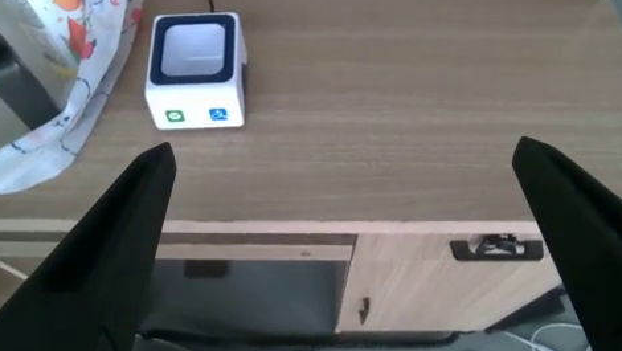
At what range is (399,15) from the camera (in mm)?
581

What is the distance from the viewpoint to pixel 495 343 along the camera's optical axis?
106.7 cm

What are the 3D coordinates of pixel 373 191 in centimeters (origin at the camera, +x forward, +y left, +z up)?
(44.3, -6.5, -1.6)

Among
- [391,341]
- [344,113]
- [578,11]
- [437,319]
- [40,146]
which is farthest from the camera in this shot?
[391,341]

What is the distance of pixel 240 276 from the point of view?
113.0 centimetres

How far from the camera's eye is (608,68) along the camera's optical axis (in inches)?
21.28

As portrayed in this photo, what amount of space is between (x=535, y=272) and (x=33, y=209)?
0.647 meters

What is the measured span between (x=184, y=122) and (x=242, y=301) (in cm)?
73.8

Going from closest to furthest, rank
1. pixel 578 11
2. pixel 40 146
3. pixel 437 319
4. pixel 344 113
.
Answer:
pixel 40 146 → pixel 344 113 → pixel 578 11 → pixel 437 319

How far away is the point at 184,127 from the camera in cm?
47.0

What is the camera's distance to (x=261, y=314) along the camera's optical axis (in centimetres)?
108.3

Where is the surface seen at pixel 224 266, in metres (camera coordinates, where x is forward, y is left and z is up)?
(1.141, 0.228, -0.242)

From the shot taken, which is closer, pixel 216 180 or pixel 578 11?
pixel 216 180

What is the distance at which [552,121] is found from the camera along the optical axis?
19.53 inches

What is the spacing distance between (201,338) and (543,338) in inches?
33.35

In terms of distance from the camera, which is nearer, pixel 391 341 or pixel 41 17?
pixel 41 17

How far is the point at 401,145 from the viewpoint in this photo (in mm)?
473

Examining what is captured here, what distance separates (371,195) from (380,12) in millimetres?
282

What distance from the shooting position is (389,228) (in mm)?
438

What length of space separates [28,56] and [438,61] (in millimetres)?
496

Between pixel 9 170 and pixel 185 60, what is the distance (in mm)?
195

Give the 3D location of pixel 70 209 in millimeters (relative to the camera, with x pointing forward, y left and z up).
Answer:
(426, 238, -34)
